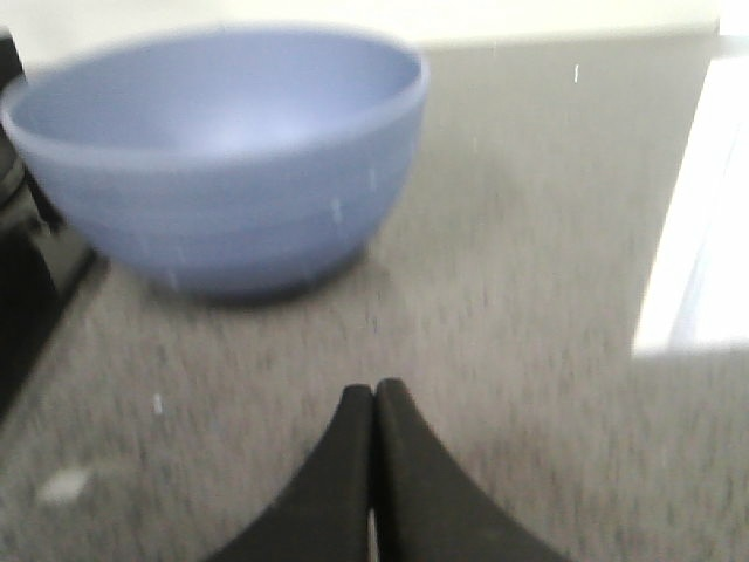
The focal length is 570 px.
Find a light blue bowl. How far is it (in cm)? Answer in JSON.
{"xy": [232, 160], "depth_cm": 15.5}
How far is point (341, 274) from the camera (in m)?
0.239
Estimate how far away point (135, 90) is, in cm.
26.0
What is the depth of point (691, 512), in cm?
14.9
